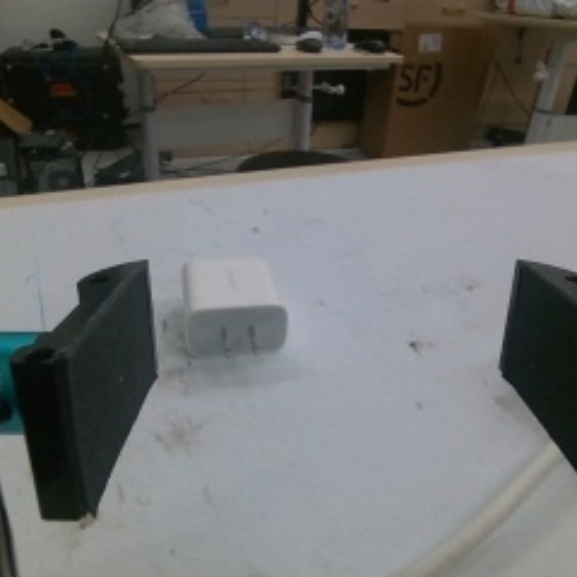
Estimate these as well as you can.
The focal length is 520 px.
Looking at the picture, what's the actual width of the white charger at (236, 313)? Measure in mm. Reply in plain English.
It's about 43 mm across.

How far does the camera sit from the white charger at (236, 313)? Measure in mm. Reply in plain English.
Somewhere near 237 mm.

